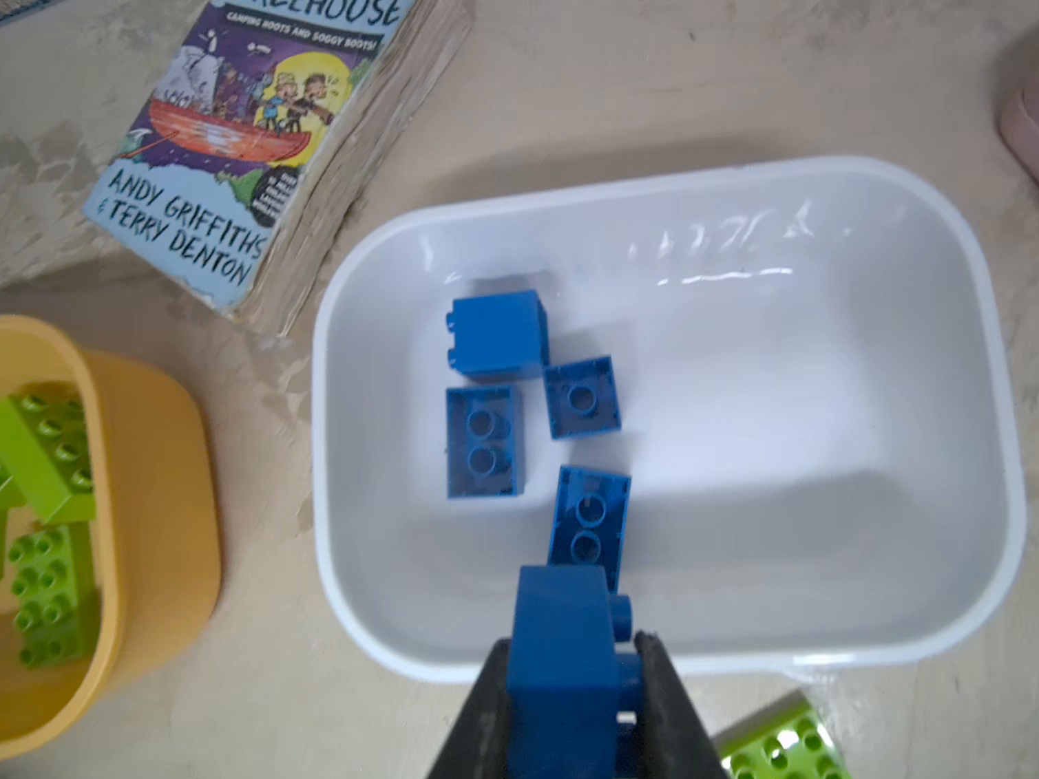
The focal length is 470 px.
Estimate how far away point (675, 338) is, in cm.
23.0
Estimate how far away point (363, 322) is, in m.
0.20
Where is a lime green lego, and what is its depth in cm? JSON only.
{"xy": [34, 428], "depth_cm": 22.9}
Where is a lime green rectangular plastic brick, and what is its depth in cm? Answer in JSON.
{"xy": [57, 621], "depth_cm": 23.5}
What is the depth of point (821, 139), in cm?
23.3
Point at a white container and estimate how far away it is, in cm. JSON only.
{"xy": [783, 294], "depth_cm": 22.5}
